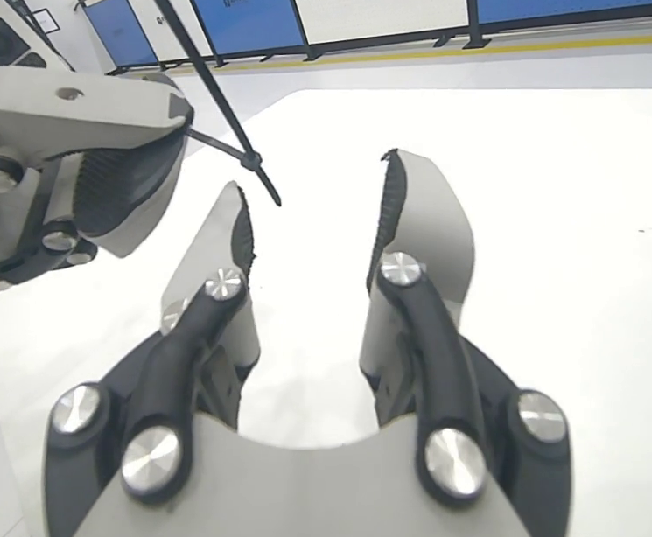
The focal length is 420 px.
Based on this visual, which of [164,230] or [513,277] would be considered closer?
[513,277]

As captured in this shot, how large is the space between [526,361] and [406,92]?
16.70 inches

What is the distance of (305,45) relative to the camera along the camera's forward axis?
292.0cm

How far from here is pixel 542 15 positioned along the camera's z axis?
1.915 m

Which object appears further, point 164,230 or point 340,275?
point 164,230

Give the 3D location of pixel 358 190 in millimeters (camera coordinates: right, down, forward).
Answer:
(38, -85, 400)

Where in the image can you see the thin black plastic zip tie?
(223, 109)

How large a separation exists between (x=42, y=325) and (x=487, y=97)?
54.6 centimetres

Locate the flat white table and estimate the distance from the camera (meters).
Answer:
(626, 189), 0.299 meters

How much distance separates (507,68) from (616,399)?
2.072 metres

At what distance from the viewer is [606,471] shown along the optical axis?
0.195 m

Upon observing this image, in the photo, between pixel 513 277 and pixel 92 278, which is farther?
pixel 92 278

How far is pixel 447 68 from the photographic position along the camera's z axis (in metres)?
2.006

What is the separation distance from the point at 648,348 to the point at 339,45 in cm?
313.0

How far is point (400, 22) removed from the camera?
7.800ft

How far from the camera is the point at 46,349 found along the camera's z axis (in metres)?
0.359

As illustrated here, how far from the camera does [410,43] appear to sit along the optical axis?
8.075ft

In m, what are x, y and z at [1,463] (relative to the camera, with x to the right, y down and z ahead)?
(-0.910, 0.530, 1.207)

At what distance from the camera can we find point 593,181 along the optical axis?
31.4 cm
